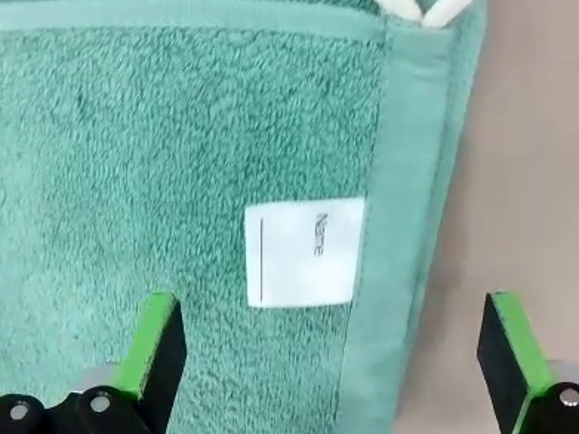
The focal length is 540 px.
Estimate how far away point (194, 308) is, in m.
0.158
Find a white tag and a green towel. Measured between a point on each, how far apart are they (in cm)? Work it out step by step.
White tag: pixel (304, 245), depth ≈ 14.6 cm
Green towel: pixel (73, 111), depth ≈ 13.8 cm
Difference across the image ≈ 7.4 cm
Depth difference = 14.6 − 13.8 = 0.8 cm
Total distance = √(difference across the image² + depth difference²) = √(7.4² + 0.8²) = 7.4 cm
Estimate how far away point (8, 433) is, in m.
0.083
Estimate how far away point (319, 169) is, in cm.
13.8
